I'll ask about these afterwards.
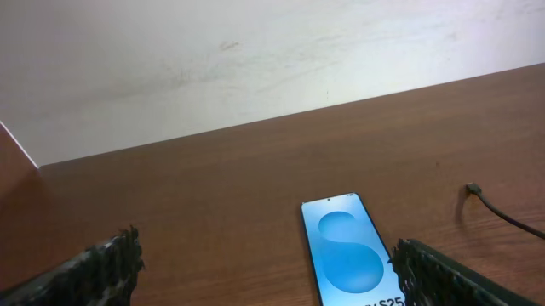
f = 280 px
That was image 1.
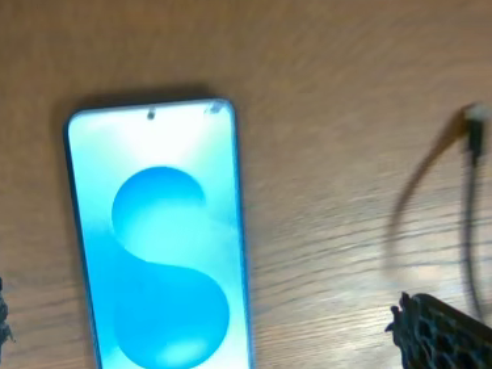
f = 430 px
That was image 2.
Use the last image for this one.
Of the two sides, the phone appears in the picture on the left.
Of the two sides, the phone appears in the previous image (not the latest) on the right.
